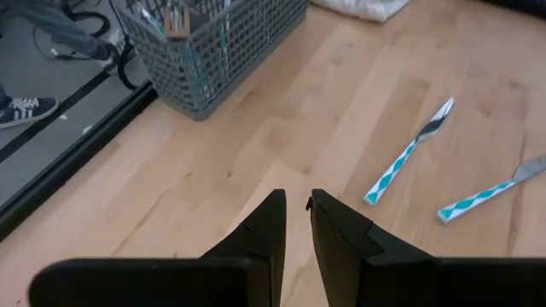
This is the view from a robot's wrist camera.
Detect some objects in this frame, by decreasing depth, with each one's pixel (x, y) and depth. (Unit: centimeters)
black striped sneaker: [19, 111], 141.8 cm
teal-handled knife: [529, 169], 35.7 cm
gray plastic basket: [229, 39], 34.9 cm
teal-handled knife: [373, 196], 33.3 cm

